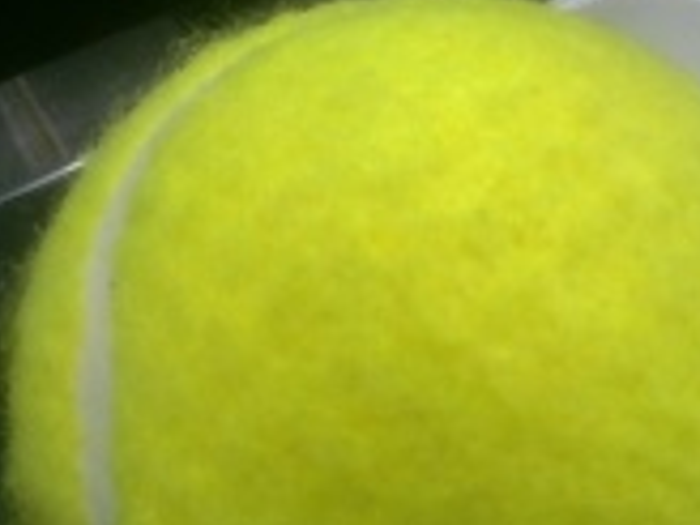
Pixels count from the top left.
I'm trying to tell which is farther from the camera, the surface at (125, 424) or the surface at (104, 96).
the surface at (104, 96)
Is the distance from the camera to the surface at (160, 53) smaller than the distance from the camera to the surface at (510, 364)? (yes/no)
no
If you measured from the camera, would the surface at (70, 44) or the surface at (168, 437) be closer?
the surface at (168, 437)
